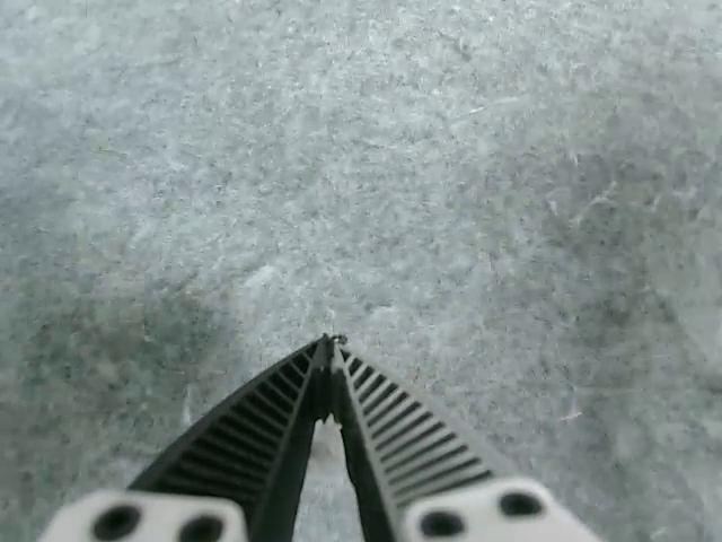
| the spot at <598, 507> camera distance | 184 mm |
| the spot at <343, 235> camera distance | 222 mm |
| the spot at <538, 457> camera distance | 190 mm |
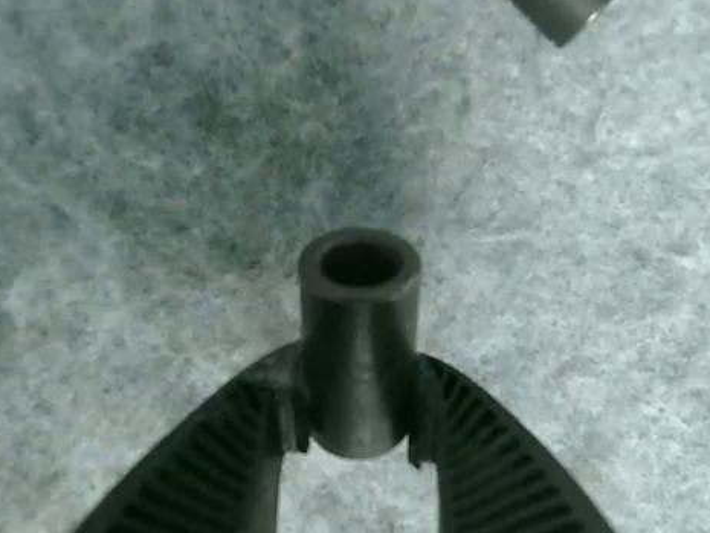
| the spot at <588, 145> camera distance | 147 mm |
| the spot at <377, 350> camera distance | 100 mm |
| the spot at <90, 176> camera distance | 141 mm |
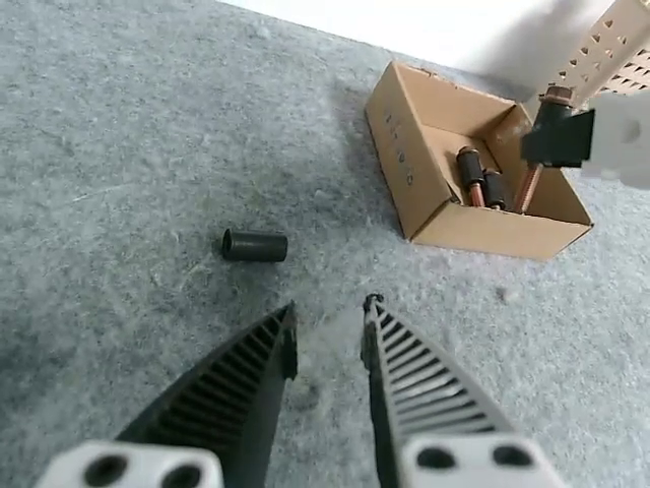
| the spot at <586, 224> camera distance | 365 mm |
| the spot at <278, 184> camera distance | 314 mm |
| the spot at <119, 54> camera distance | 323 mm |
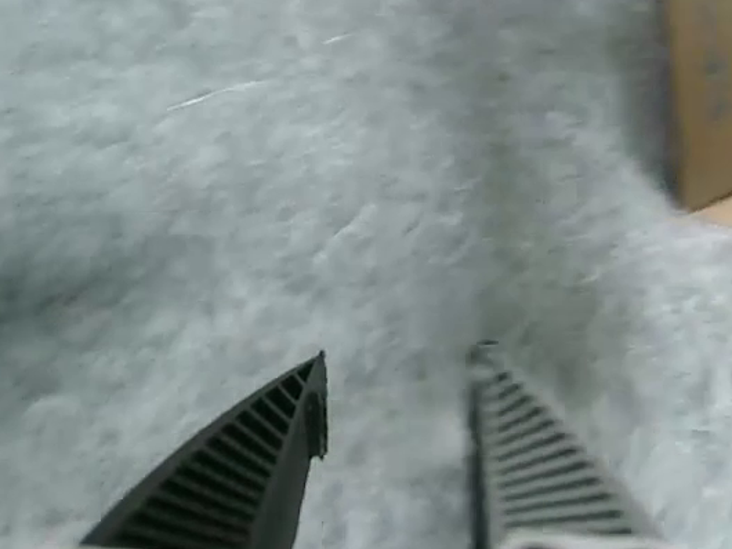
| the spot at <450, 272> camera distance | 238 mm |
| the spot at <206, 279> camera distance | 210 mm |
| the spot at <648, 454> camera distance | 241 mm |
